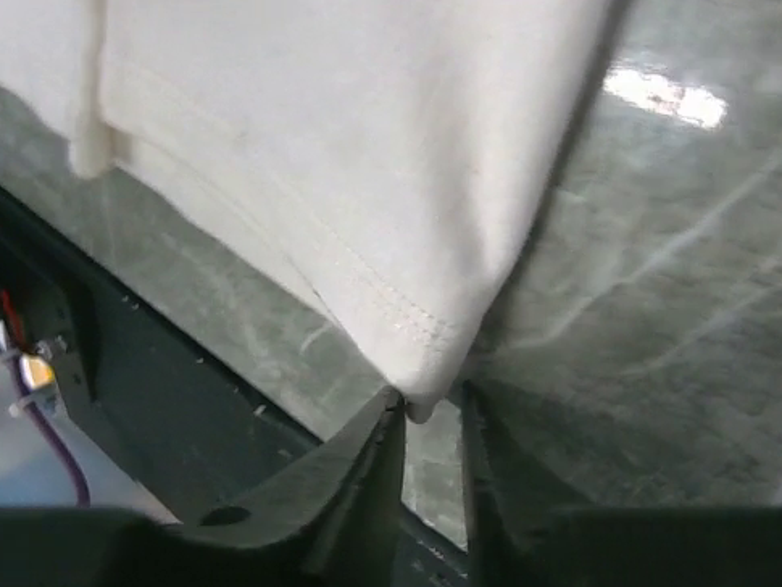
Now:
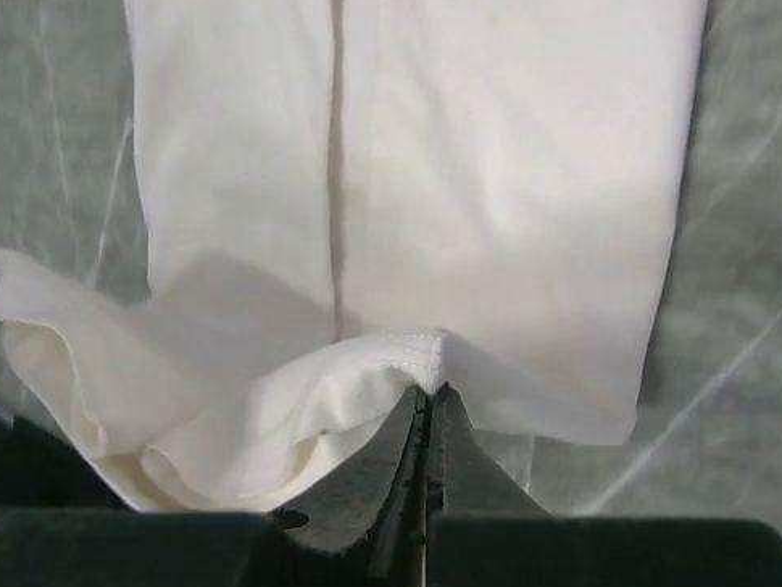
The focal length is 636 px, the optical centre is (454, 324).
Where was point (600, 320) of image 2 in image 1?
out of view
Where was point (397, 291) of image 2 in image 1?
out of view
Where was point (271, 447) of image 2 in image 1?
out of view
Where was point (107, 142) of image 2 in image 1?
out of view
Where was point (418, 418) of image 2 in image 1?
on the gripper
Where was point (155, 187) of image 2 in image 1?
out of view
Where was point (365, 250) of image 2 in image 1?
out of view
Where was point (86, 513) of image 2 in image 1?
on the gripper
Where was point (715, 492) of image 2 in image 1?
out of view
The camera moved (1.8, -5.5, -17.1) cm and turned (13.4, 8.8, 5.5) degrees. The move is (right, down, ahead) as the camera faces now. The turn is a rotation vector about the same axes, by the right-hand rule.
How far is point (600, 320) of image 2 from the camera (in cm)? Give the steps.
Match in image 1: out of view, so can't triangulate
Depth by eye ≈ 23.0 cm
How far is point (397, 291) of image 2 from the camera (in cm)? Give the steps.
Match in image 1: out of view, so can't triangulate
Depth by eye ≈ 26.7 cm
